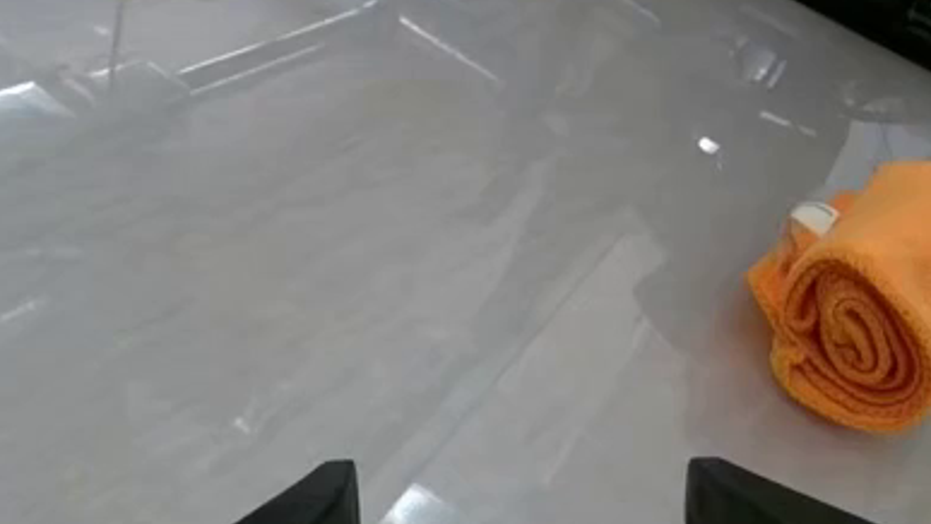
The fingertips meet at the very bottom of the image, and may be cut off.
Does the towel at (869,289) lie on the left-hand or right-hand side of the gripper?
Right for the towel at (869,289).
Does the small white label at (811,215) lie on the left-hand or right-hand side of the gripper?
Right for the small white label at (811,215).
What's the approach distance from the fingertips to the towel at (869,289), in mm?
Around 129 mm forward.
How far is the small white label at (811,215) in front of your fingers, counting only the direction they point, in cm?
About 17.0 cm along the axis.
